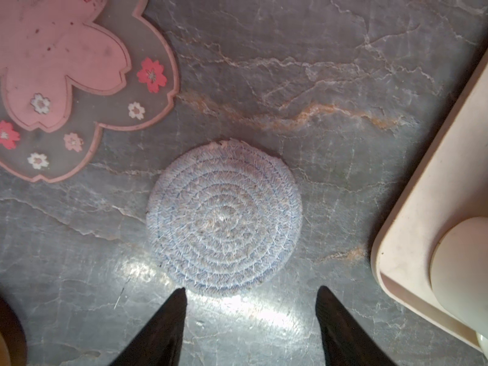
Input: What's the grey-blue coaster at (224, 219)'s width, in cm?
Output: About 10.8cm.
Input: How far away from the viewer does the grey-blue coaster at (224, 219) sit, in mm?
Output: About 148mm.
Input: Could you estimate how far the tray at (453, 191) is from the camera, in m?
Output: About 0.173m.
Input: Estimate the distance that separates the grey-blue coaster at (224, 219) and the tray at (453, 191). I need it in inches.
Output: About 7.6in.
